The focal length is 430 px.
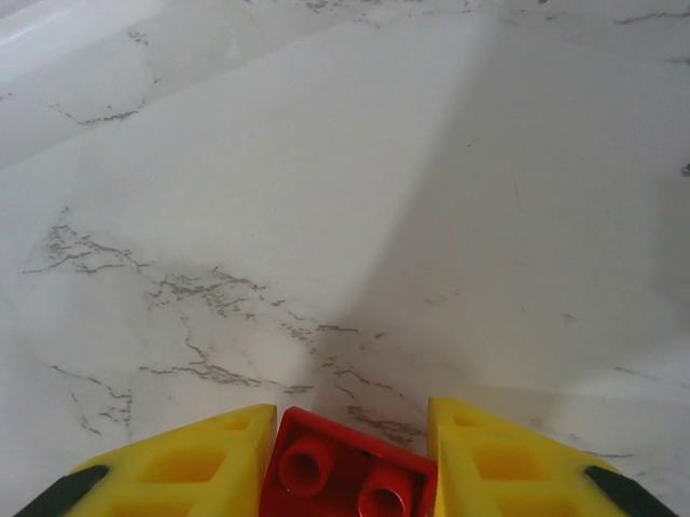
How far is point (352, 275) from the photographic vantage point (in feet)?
0.34

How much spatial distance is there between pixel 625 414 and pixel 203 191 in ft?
0.37

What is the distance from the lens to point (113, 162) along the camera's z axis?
0.12 metres

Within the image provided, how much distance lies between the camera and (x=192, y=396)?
0.11 metres

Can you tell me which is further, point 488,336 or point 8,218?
point 8,218

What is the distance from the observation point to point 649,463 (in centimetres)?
8.9

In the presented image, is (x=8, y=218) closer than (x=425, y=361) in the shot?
No

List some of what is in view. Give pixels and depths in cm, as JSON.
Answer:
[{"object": "red lego", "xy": [348, 476], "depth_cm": 8.1}, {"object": "marble table", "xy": [323, 215], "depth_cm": 10.4}]

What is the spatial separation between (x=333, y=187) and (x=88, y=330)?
78 millimetres

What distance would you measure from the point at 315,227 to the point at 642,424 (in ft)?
0.28

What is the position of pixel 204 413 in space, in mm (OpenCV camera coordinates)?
(-36, 39, 109)

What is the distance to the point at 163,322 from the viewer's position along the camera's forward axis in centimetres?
11.2

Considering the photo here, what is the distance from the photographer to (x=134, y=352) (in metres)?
0.11

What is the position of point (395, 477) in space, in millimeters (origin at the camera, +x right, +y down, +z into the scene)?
(9, 39, 76)

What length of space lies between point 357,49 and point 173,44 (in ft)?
0.17

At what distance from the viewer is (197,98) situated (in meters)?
0.11

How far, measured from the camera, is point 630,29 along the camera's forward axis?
92 mm
